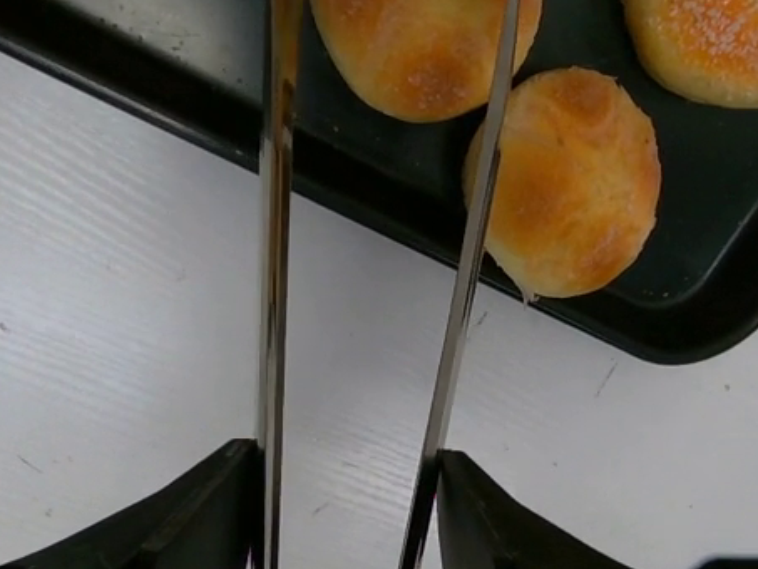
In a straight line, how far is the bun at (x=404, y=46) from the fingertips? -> 11.1 cm
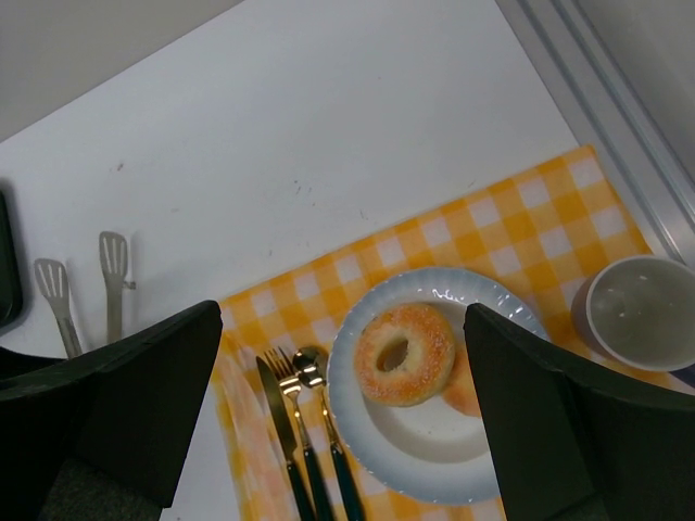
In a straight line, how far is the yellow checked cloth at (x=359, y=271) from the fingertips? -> 29.5 cm
